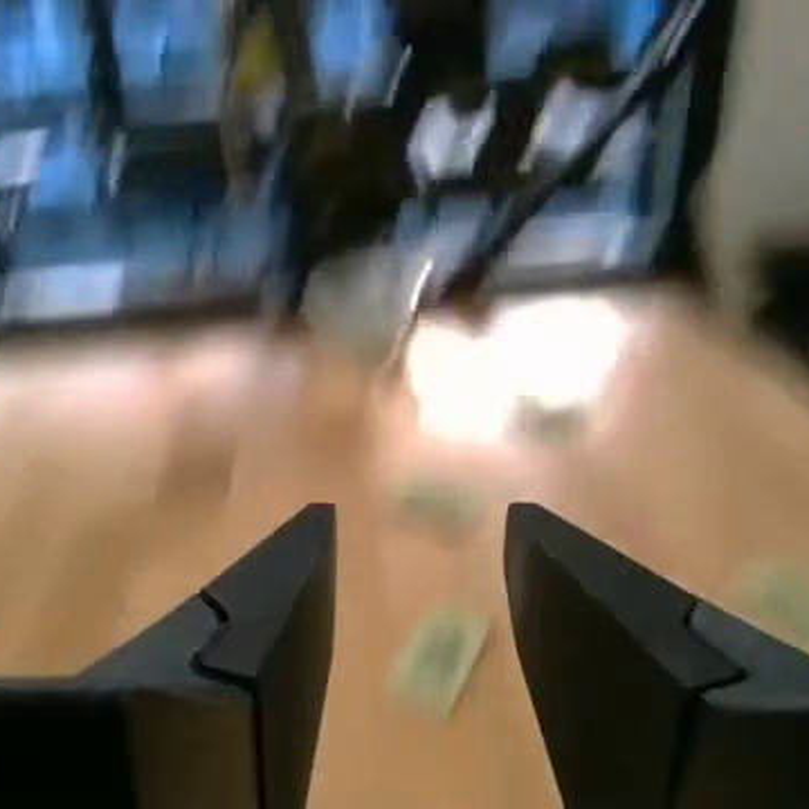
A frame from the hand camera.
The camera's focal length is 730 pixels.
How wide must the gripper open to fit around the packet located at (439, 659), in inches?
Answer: 1.3 in
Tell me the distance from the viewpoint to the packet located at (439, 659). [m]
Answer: 0.334 m
